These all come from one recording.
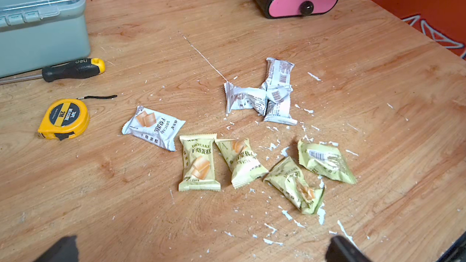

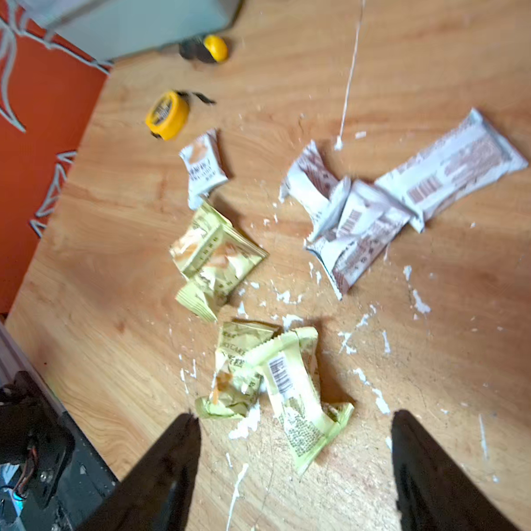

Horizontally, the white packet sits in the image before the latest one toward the left.
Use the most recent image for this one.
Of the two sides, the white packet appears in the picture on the right.
